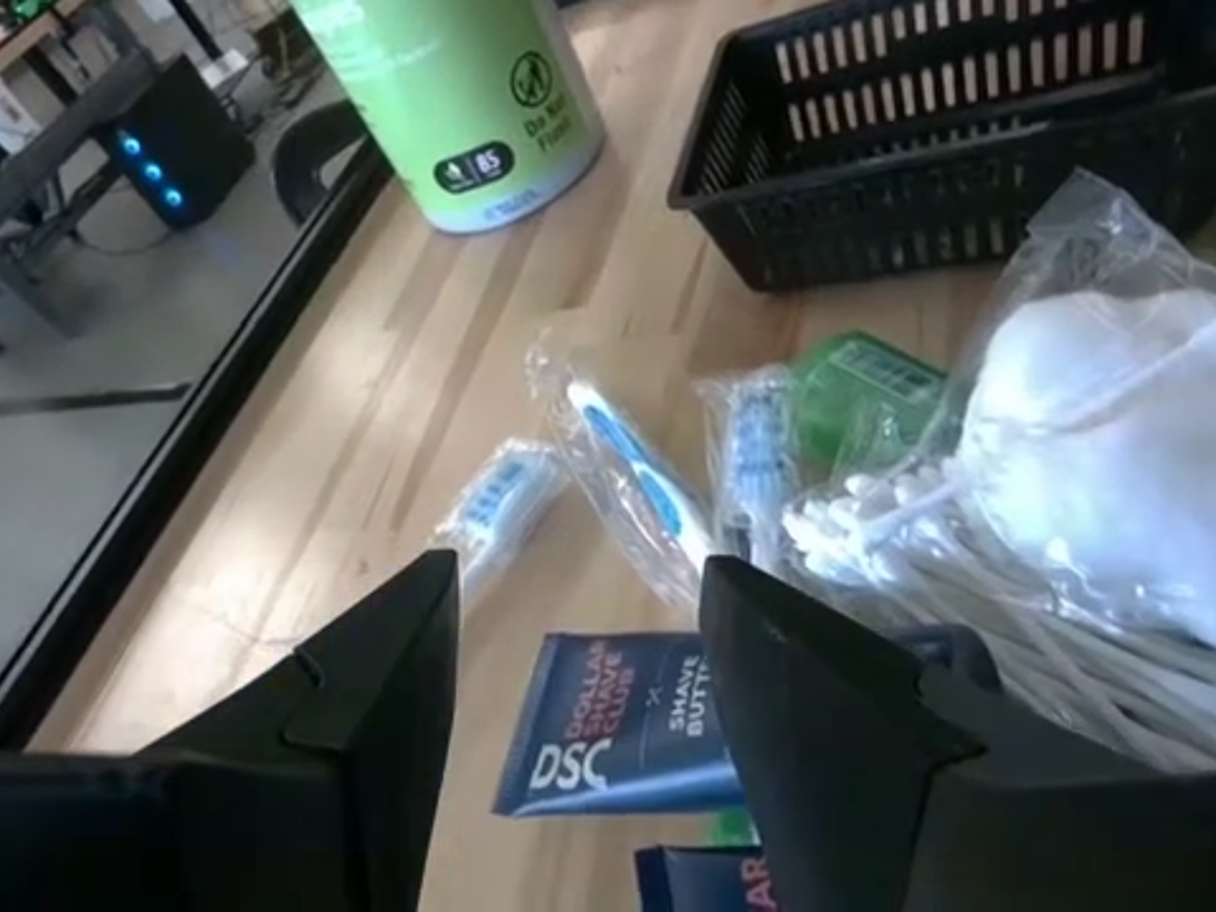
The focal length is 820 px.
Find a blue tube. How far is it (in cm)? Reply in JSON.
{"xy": [619, 751], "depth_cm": 16.7}
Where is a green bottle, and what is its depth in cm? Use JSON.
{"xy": [457, 67], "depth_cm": 35.9}
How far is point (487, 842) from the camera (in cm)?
21.3
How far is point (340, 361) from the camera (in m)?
0.407
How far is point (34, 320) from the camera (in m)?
3.395
